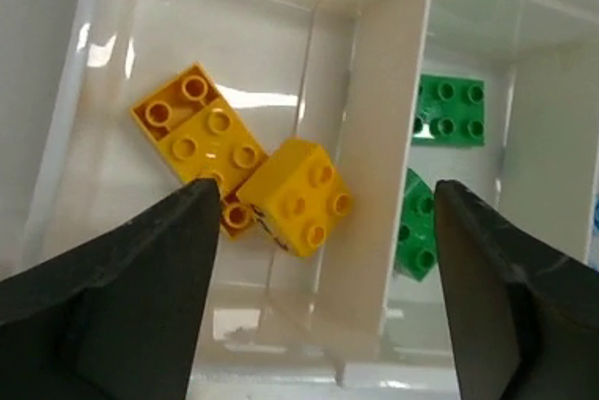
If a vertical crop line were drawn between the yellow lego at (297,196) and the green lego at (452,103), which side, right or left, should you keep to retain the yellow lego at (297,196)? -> Left.
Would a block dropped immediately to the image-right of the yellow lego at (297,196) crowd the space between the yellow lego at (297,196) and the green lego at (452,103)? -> Yes.
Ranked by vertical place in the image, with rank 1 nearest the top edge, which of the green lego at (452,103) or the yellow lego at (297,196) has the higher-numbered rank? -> The yellow lego.
